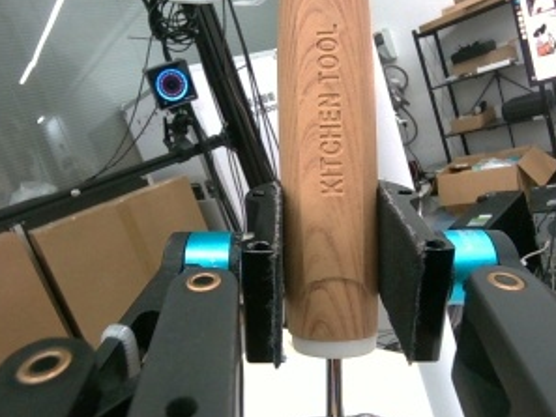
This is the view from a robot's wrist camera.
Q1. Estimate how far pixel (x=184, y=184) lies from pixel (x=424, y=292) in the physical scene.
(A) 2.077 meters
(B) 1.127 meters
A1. (A) 2.077 meters

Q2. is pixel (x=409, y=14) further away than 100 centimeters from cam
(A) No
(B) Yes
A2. (B) Yes

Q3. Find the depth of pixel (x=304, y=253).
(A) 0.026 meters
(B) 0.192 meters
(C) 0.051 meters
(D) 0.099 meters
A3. (D) 0.099 meters

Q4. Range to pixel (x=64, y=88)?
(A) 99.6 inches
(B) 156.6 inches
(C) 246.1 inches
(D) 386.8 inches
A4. (A) 99.6 inches

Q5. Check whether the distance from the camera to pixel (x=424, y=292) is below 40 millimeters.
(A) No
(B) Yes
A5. (A) No

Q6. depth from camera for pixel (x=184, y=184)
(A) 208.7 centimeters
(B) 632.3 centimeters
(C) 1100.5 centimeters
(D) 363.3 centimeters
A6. (A) 208.7 centimeters

